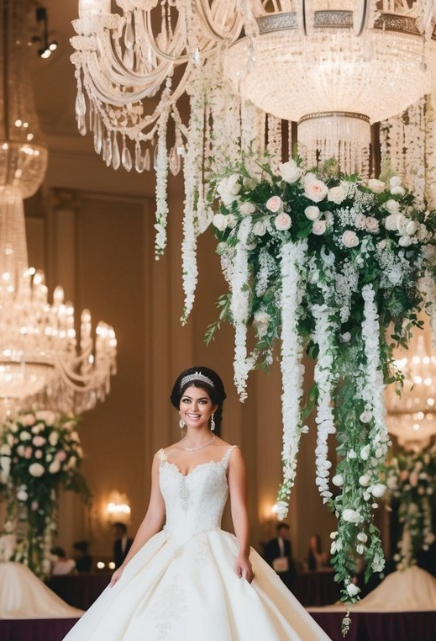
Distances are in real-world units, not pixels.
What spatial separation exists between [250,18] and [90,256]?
44.7ft

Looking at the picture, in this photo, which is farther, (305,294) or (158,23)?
(158,23)

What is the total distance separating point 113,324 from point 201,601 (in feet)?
45.7

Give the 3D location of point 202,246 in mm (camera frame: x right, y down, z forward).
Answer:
(-228, -1049, 20514)

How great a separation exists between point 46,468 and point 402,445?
4521 millimetres

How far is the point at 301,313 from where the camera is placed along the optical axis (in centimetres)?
652

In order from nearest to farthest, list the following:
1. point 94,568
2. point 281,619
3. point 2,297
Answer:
point 281,619
point 2,297
point 94,568

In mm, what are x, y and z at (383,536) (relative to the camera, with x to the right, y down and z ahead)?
(2463, 3207, 21384)

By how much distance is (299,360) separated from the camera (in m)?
6.59

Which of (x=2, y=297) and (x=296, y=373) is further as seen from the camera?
(x=2, y=297)

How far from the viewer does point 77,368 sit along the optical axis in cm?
1777

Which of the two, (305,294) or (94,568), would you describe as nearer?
(305,294)

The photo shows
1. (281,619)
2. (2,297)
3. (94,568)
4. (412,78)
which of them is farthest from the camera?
(94,568)

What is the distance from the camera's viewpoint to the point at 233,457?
6331mm

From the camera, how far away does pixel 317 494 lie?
20.4m

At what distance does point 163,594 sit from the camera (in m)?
5.89

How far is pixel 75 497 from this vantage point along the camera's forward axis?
18732 millimetres

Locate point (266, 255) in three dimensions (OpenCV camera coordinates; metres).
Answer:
(0.22, -0.30, 6.54)

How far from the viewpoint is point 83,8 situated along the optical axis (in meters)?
7.32

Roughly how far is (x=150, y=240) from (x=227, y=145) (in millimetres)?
12573

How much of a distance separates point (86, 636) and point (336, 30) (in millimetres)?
2972

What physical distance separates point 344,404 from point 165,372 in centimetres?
1334

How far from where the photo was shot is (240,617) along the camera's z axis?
5.80m
